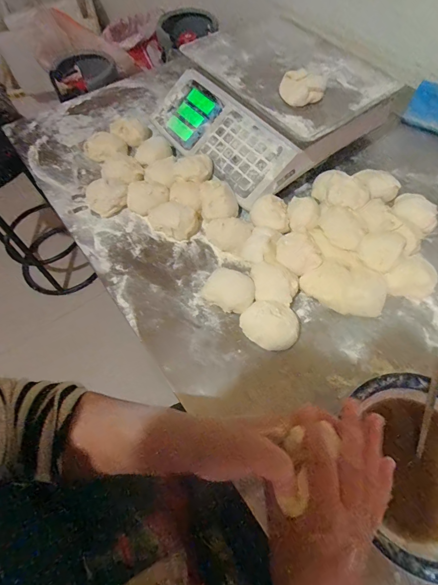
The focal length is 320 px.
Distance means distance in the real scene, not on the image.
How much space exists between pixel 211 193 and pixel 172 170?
8.3 centimetres

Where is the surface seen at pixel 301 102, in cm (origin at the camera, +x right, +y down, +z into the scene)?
(13.7, -31.5, 51.3)

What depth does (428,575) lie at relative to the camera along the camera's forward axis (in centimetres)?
27.3

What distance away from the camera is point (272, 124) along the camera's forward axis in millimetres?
507

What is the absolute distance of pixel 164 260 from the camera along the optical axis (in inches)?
19.55

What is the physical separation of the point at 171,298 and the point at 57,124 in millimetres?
467

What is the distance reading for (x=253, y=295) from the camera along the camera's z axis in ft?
1.446

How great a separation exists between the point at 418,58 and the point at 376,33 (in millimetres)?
102

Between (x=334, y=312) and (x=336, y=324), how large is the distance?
1.7 centimetres

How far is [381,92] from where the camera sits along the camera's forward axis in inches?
20.24

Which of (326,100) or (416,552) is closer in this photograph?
(416,552)

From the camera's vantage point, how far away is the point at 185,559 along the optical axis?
397mm

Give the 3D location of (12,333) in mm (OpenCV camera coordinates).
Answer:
(-843, 167, 1305)

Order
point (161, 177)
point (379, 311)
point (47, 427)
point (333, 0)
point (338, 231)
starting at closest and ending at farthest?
point (47, 427), point (379, 311), point (338, 231), point (161, 177), point (333, 0)

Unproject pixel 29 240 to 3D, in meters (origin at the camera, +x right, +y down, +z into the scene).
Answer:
(-0.862, -0.239, 1.442)

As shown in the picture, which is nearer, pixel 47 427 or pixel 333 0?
pixel 47 427

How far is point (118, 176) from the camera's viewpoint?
53.8 cm

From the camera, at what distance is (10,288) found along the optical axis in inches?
49.59

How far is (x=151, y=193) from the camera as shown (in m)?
0.521

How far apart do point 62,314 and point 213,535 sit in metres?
1.161

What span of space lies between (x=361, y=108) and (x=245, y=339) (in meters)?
0.416

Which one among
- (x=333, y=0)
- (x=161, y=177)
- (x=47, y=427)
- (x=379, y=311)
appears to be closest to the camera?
(x=47, y=427)

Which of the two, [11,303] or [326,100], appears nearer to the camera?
[326,100]
